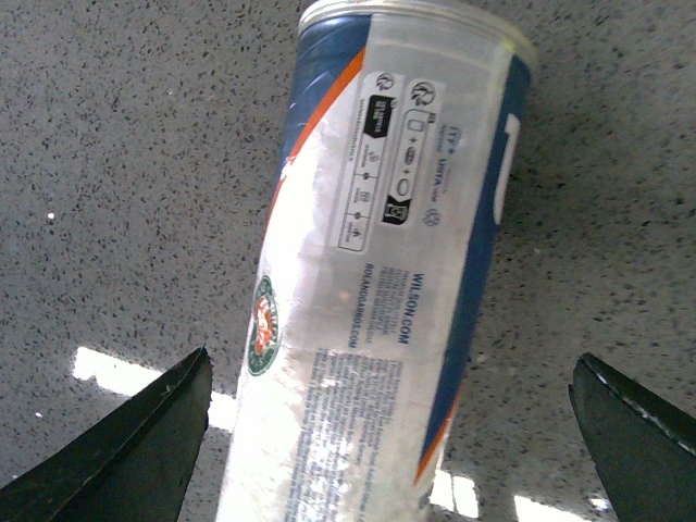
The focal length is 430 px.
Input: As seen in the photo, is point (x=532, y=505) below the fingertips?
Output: yes
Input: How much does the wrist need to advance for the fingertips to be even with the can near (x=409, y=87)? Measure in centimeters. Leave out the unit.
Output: 4.2
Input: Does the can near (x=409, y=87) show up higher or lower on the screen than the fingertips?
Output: higher
